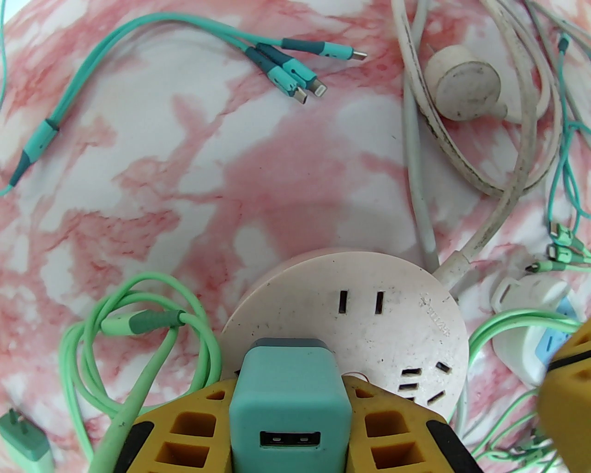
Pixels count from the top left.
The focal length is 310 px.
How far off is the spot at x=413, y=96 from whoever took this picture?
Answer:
~4.9 in
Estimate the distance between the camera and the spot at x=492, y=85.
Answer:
~3.9 in
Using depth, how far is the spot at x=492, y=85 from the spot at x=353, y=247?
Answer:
~3.9 in
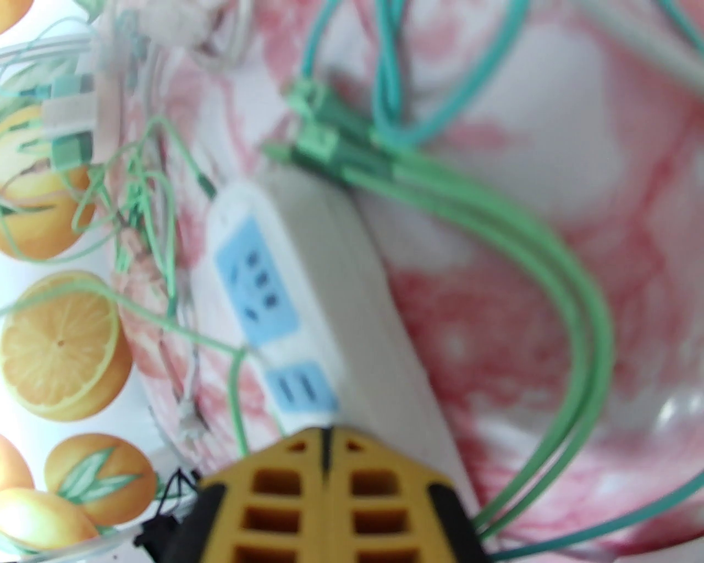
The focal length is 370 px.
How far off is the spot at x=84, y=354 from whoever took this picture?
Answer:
~21.3 in
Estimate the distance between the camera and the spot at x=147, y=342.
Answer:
~15.6 in
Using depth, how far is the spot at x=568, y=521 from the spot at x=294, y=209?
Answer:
~5.1 in
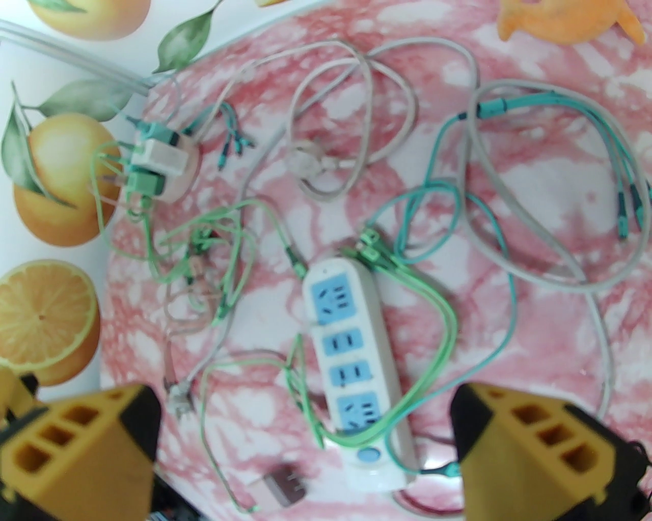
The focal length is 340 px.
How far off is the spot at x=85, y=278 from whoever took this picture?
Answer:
~23.7 in
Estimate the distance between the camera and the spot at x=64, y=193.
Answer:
~21.6 in
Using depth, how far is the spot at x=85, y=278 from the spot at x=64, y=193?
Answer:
~7.3 in
